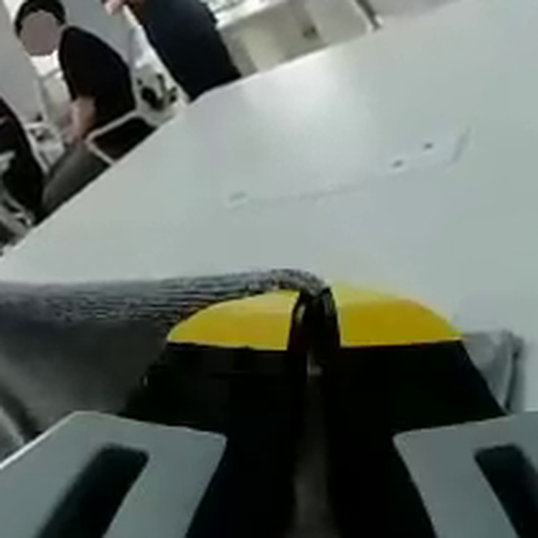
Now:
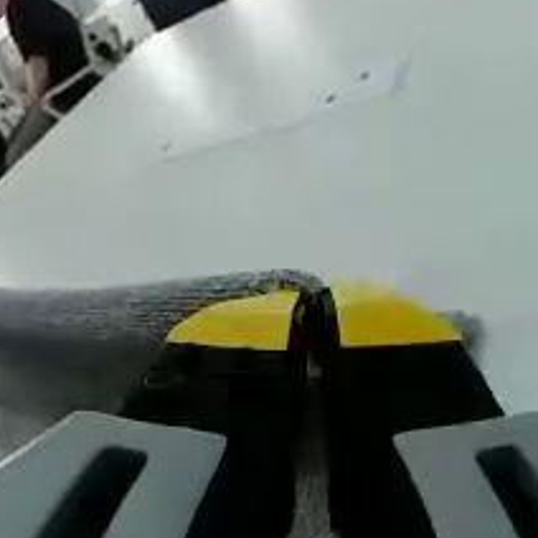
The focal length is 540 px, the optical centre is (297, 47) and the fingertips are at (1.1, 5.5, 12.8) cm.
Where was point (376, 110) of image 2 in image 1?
[436, 175]
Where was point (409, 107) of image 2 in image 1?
[467, 174]
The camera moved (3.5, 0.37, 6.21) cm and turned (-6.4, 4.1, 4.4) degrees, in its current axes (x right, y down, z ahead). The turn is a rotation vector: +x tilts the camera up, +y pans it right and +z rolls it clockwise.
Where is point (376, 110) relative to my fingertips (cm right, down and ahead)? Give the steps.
Match in image 1: (436, 175)
Lens distortion: too large to triangulate
Estimated depth ≈ 39.3 cm
Right of the camera ≈ 5.9 cm
Down from the camera ≈ 4.7 cm
From the fingertips = (right, down, depth) - fingertips = (5.9, 4.7, 39.3) - (1.1, 5.5, 12.8) = (4.8, -0.8, 26.5) cm
Would closing now pinch that exact spot? no
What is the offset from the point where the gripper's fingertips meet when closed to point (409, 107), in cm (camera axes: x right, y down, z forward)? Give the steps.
Match in image 1: (467, 174)
Lens distortion: too large to triangulate
Estimated depth ≈ 37.1 cm
Right of the camera ≈ 7.9 cm
Down from the camera ≈ 4.3 cm
From the fingertips = (right, down, depth) - fingertips = (7.9, 4.3, 37.1) - (1.1, 5.5, 12.8) = (6.8, -1.2, 24.3) cm
Would closing now pinch that exact spot? no
